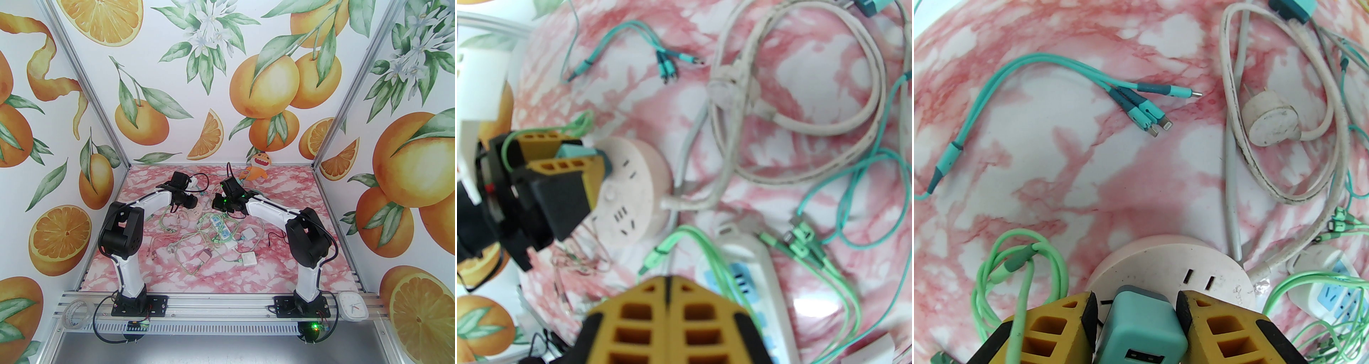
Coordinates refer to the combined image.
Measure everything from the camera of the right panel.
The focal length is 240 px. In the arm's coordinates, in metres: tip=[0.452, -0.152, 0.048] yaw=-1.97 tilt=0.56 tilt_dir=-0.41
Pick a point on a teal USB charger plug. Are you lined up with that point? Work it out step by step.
Teal USB charger plug: pixel (1141, 330)
Spot straight below the gripper: (1122, 293)
Offset right in the picture ≈ 0.006 m
Offset up in the picture ≈ -0.001 m
Picture right, in the arm's axes = (cos(yaw), sin(yaw)) = (cos(-1.97), sin(-1.97)) = (-0.389, -0.921)
Picture up, in the arm's axes = (-sin(yaw), cos(yaw)) = (0.921, -0.389)
Move = offset right * picture right + offset up * picture up = 0.006 * (-0.389, -0.921) + (-0.001) * (0.921, -0.389) = (-0.003, -0.005) m
Target = tip + move = (0.452, -0.152) + (-0.003, -0.005) = (0.449, -0.157) m
Distance to move = sqrt((-0.003)^2 + (-0.005)^2) = 0.006 m
Lined up (within 0.02 m)? 0.006 < 0.02, so yes
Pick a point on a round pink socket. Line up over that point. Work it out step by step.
Round pink socket: pixel (1170, 259)
Spot straight below the gripper: (1122, 293)
Offset right in the picture ≈ 0.022 m
Offset up in the picture ≈ 0.012 m
Picture right, in the arm's axes = (cos(yaw), sin(yaw)) = (cos(-1.97), sin(-1.97)) = (-0.389, -0.921)
Picture up, in the arm's axes = (-sin(yaw), cos(yaw)) = (0.921, -0.389)
Move = offset right * picture right + offset up * picture up = 0.022 * (-0.389, -0.921) + 0.012 * (0.921, -0.389) = (0.002, -0.025) m
Target = tip + move = (0.452, -0.152) + (0.002, -0.025) = (0.454, -0.177) m
Distance to move = sqrt(0.002^2 + (-0.025)^2) = 0.025 m
Already lined up (within 0.02 m)? 0.025 >= 0.02, so no
